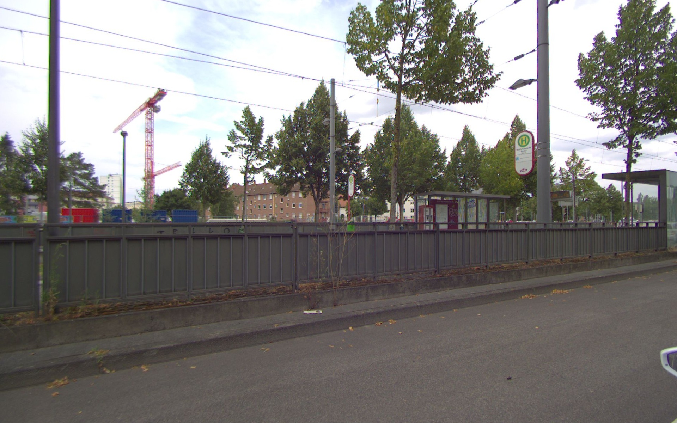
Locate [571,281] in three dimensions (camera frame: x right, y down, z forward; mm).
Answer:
(5047, 1411, 7596)

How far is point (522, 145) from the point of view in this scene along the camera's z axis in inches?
377

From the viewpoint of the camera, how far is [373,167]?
34634 mm

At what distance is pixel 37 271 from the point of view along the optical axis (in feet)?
11.8

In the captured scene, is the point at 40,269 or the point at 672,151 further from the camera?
the point at 672,151

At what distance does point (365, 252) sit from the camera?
5.71m

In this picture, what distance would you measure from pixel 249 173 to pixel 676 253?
17088 mm

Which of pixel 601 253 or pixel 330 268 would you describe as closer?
pixel 330 268

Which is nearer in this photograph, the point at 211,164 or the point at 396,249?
the point at 396,249

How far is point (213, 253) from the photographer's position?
177 inches

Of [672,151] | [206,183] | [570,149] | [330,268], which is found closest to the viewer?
[330,268]

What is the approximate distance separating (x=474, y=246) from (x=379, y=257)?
2.43m

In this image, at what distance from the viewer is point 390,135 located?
6.64m

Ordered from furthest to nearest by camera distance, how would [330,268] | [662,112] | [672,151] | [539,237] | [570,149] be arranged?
[570,149], [672,151], [662,112], [539,237], [330,268]

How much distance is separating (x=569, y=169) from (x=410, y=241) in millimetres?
33056

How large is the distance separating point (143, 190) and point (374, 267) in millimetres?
35573

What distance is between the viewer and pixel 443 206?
23.7m

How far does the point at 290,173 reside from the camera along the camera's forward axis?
3036 cm

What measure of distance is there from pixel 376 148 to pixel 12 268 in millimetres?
36881

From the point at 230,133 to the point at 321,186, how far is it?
1622cm

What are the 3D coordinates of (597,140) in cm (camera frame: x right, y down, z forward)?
(936, -258, 1265)

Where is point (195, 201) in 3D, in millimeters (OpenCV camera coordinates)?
(-10903, -944, 25981)

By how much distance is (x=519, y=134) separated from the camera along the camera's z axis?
961 centimetres
